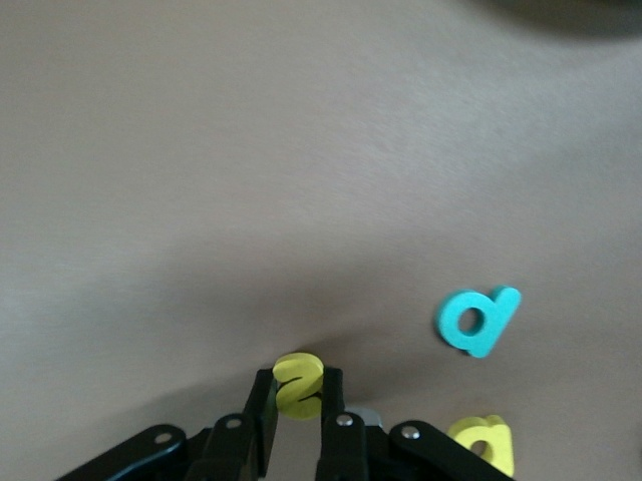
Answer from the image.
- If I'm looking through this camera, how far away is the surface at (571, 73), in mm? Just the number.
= 153
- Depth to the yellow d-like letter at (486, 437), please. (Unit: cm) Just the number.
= 15.8
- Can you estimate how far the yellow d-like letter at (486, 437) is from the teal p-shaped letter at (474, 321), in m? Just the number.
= 0.048
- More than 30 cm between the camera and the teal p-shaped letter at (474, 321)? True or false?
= False.
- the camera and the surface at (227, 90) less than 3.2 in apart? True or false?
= False.
